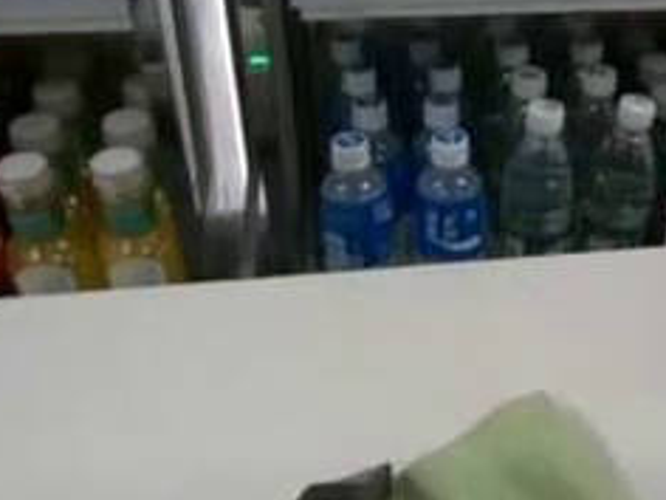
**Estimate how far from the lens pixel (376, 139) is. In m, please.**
0.84 metres

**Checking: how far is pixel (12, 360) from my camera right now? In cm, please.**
27 centimetres

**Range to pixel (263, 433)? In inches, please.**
9 inches

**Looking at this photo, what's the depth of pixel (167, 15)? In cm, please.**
61 centimetres

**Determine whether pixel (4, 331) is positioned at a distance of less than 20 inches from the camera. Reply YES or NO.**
YES

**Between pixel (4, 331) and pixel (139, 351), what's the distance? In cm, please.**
4 centimetres

